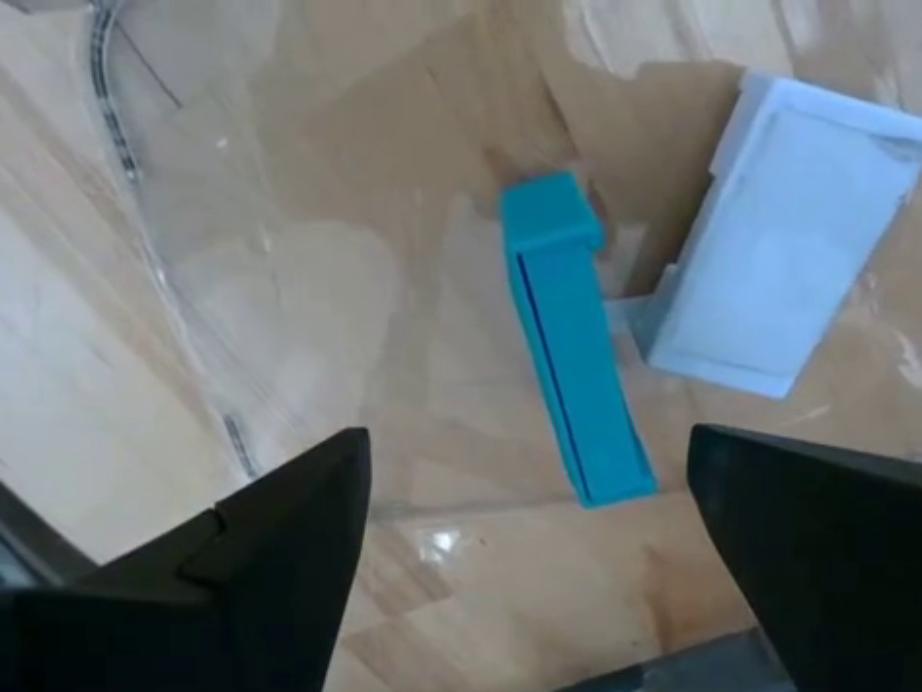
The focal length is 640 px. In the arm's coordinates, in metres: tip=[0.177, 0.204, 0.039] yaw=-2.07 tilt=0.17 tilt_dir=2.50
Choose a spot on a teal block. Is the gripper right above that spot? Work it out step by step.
Teal block: pixel (572, 342)
Spot straight below the gripper: (535, 408)
Offset right in the image ≈ 0.006 m
Offset up in the image ≈ 0.015 m
Image right, in the arm's axes = (cos(yaw), sin(yaw)) = (cos(-2.07), sin(-2.07)) = (-0.479, -0.878)
Image up, in the arm's axes = (-sin(yaw), cos(yaw)) = (0.878, -0.479)
Move = offset right * image right + offset up * image up = 0.006 * (-0.479, -0.878) + 0.015 * (0.878, -0.479) = (0.010, -0.012) m
Target = tip + move = (0.177, 0.204) + (0.010, -0.012) = (0.187, 0.192) m
Length of the move = sqrt(0.010^2 + (-0.012)^2) = 0.016 m
Lined up (within 0.02 m)? 0.016 < 0.02, so yes
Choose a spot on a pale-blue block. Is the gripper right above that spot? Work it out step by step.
Pale-blue block: pixel (784, 234)
Spot straight below the gripper: (535, 408)
Offset right in the image ≈ 0.048 m
Offset up in the image ≈ 0.029 m
Image right, in the arm's axes = (cos(yaw), sin(yaw)) = (cos(-2.07), sin(-2.07)) = (-0.479, -0.878)
Image up, in the arm's axes = (-sin(yaw), cos(yaw)) = (0.878, -0.479)
Move = offset right * image right + offset up * image up = 0.048 * (-0.479, -0.878) + 0.029 * (0.878, -0.479) = (0.002, -0.056) m
Target = tip + move = (0.177, 0.204) + (0.002, -0.056) = (0.179, 0.148) m
Length of the move = sqrt(0.002^2 + (-0.056)^2) = 0.056 m
Lined up (within 0.02 m)? 0.056 >= 0.02, so no
